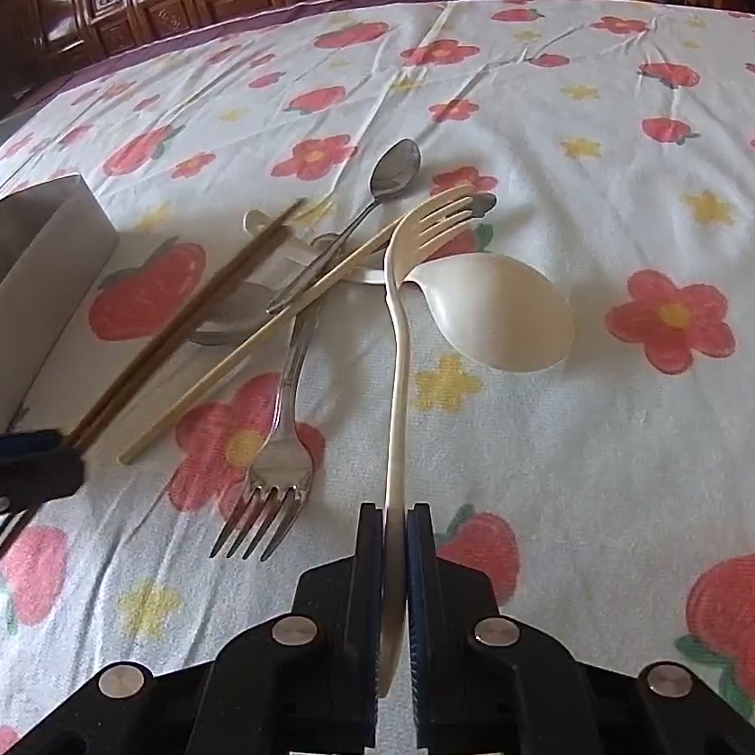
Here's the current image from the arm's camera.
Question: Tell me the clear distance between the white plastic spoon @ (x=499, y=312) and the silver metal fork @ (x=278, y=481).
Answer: 37 mm

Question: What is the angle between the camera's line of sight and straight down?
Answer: 39°

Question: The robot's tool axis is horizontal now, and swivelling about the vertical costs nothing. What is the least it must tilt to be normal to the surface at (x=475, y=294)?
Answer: 74°

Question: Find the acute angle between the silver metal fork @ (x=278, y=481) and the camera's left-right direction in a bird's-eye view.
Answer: 70°

